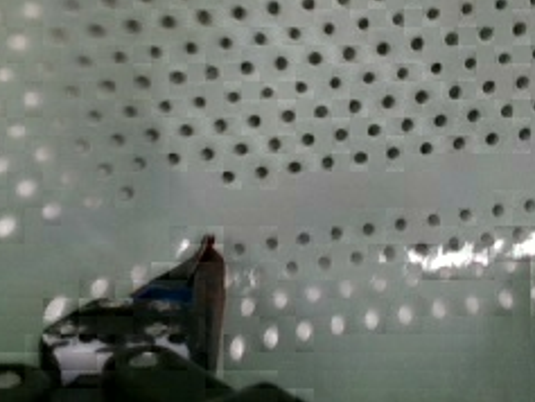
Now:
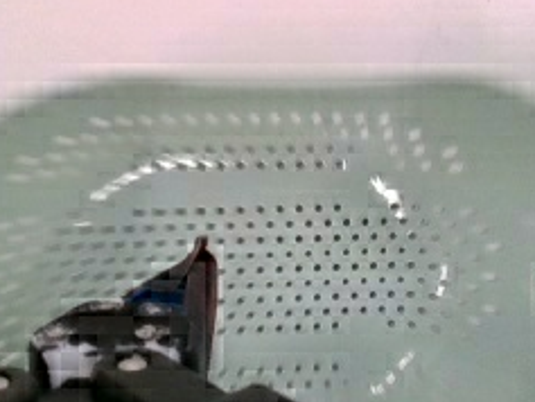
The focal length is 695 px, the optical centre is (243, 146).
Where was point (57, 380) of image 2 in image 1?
on the gripper
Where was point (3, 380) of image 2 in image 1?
on the gripper
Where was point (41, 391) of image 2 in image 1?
on the gripper
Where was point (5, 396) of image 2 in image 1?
on the gripper
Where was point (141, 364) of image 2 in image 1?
on the gripper
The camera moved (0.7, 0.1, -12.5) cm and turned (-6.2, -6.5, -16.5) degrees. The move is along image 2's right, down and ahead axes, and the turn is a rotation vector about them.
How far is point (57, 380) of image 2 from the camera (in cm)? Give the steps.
Same point in image 1: it moves with the camera, so can't triangulate
Estimated depth ≈ 10.3 cm
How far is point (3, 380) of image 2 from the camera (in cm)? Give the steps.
Same point in image 1: it moves with the camera, so can't triangulate
Estimated depth ≈ 9.6 cm
